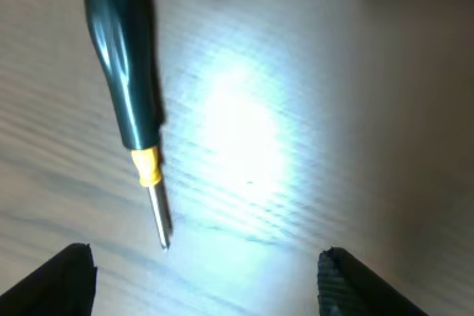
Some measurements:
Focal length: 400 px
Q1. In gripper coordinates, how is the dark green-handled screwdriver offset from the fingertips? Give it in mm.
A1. left: 31 millimetres, up: 47 millimetres, forward: 77 millimetres

